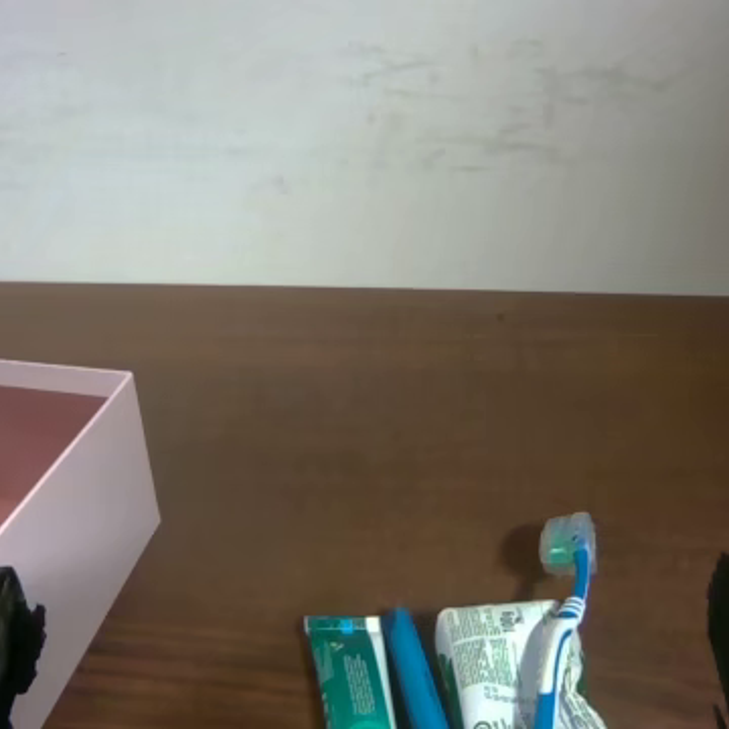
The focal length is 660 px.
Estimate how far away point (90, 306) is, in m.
0.59
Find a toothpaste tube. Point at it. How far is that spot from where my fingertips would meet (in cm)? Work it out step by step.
Where the fingertips would meet: pixel (341, 603), depth ≈ 9.5 cm
Toothpaste tube: pixel (345, 638), depth ≈ 27.6 cm
Ahead = object depth - fingertip depth = 27.6 - 9.5 = 18.1 cm
Right of the fingertips ≈ 0.1 cm
Down from the fingertips ≈ 8.1 cm
Straight-line distance = √(ahead² + right² + down²) = √(18.1² + 0.1² + 8.1²) = 19.8 cm
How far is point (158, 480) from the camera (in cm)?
38.1
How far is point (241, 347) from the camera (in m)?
0.53
